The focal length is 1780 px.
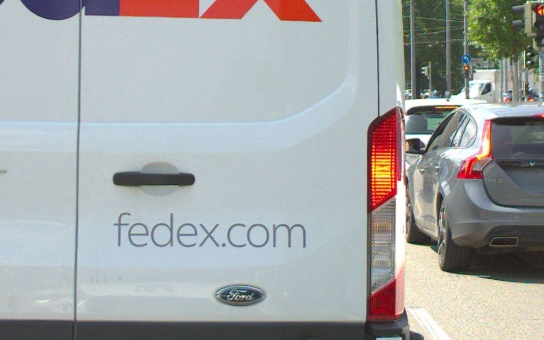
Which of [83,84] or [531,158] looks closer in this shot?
[83,84]

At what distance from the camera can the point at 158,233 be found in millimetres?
5168

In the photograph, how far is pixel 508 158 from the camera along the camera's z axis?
14.6 m

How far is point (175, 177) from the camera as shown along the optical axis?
16.8 ft

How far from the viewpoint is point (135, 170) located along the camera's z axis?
5.13 m

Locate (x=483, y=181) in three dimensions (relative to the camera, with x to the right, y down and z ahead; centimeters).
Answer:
(174, 9, 1467)

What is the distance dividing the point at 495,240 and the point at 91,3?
9.76 metres

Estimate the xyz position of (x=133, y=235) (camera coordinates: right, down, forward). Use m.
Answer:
(-0.40, 0.19, 5.13)

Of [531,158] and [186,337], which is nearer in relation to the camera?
[186,337]

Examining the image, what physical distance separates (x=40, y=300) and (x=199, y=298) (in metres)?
0.46

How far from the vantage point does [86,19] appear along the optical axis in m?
5.17

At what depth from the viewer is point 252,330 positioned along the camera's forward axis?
5.12 meters

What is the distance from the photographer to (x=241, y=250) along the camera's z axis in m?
5.16

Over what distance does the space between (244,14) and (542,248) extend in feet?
31.8

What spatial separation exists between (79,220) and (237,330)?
1.83 ft

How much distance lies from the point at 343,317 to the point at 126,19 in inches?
42.1

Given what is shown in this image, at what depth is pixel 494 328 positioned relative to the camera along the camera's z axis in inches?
460

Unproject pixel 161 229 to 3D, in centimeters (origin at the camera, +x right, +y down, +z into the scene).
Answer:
(-32, 17, 513)

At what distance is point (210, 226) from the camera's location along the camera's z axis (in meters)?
5.17

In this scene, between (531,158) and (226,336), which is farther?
(531,158)

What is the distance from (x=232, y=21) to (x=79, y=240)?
2.54 ft
